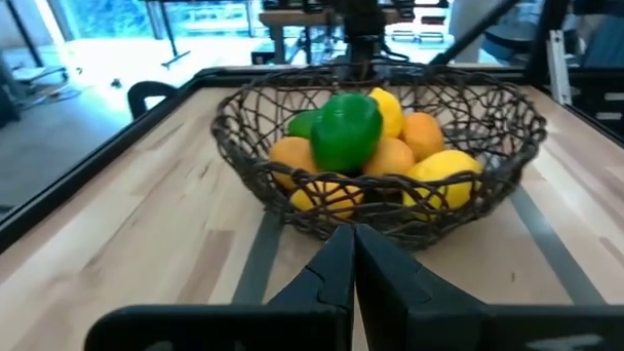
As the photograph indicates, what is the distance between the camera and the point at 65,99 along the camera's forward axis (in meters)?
3.455

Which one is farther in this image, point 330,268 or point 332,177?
point 332,177

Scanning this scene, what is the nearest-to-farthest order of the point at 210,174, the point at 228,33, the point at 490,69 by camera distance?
1. the point at 210,174
2. the point at 490,69
3. the point at 228,33

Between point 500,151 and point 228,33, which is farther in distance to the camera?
point 228,33

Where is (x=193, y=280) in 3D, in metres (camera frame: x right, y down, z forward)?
(-0.105, 0.093, 0.295)

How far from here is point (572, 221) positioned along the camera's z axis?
0.332 metres

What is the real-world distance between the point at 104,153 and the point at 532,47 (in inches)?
31.94

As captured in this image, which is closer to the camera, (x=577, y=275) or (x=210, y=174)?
(x=577, y=275)

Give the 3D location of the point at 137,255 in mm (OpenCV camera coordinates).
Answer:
(-170, 78, 325)

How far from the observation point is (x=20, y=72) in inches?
147.40

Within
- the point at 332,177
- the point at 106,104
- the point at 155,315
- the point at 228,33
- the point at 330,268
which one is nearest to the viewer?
the point at 155,315

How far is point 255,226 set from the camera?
35.3 centimetres

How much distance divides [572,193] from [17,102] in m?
4.218

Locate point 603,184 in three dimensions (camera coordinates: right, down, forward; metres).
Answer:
(0.347, 0.010, 0.382)

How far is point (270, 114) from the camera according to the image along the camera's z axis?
0.609m

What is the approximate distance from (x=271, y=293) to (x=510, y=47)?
2696 millimetres

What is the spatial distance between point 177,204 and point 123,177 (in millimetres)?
116

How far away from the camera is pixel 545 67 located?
66.4cm

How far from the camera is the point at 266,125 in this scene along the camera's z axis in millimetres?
570

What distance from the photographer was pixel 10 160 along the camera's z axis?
2396mm

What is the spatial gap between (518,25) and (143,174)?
113.87 inches

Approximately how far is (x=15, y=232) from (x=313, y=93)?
0.515 meters

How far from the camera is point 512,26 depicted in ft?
8.046
